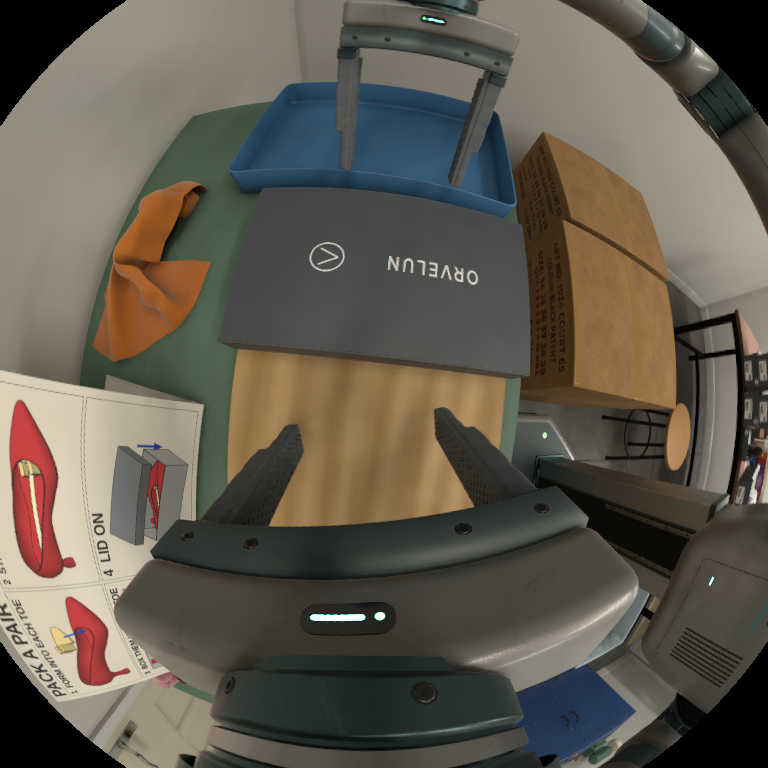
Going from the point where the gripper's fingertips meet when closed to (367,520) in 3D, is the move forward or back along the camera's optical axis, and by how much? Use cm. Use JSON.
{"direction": "forward", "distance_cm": 6.8}

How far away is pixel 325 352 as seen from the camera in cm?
22.4

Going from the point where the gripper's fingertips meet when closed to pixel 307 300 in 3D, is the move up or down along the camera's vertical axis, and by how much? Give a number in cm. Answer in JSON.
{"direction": "up", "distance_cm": 10.5}

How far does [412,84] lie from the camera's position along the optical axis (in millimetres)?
678

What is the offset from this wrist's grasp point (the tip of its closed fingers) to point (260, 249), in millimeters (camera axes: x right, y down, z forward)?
(-100, -158, 12)

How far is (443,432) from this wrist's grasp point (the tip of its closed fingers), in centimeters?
5.9

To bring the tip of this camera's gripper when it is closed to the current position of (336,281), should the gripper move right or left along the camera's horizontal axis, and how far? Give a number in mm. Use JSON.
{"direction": "left", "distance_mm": 27}

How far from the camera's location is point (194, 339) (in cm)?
27.4

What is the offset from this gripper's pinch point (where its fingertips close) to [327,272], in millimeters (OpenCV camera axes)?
(-36, -130, 16)

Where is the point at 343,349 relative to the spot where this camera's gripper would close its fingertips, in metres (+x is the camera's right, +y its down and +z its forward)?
(-0.020, -0.063, 0.014)

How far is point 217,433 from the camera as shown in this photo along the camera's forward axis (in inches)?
10.66

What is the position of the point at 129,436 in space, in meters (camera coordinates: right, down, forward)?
(-0.244, 0.050, 0.185)

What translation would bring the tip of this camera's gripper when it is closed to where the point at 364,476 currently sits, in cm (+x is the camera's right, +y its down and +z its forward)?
(-0.8, 6.0, 7.1)

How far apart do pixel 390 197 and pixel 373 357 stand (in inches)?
6.39

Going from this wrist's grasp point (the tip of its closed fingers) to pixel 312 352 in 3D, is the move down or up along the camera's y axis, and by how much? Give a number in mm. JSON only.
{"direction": "up", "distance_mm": 62}

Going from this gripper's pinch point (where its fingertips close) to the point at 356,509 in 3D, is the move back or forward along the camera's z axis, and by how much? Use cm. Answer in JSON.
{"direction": "forward", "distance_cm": 6.8}

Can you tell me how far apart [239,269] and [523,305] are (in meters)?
0.267

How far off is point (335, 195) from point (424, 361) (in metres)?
0.184

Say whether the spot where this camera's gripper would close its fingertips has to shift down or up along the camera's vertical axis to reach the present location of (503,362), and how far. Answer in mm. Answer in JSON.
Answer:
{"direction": "up", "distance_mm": 54}

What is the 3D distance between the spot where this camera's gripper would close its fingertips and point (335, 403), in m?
0.083
